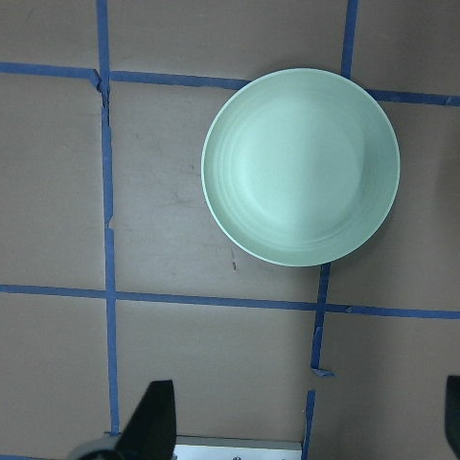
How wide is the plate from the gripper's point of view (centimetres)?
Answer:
19.9 centimeters
